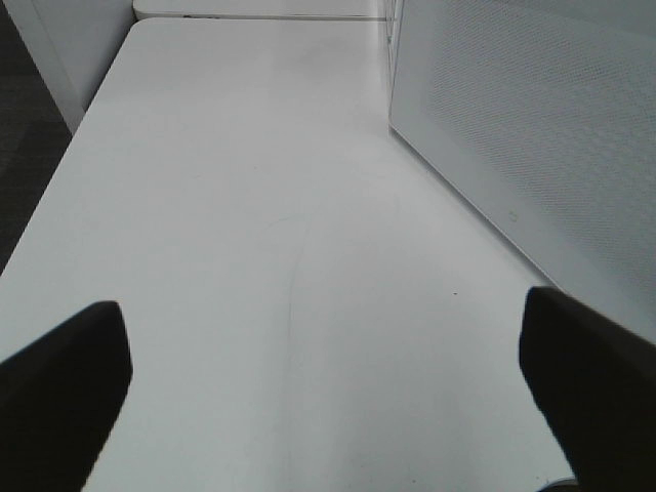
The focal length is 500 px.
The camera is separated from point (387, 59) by 0.65 m.
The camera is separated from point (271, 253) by 0.46 m.
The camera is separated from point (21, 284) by 0.44 m.
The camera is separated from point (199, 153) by 0.54 m.
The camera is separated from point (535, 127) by 0.34 m.
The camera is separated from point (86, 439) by 0.10 m.
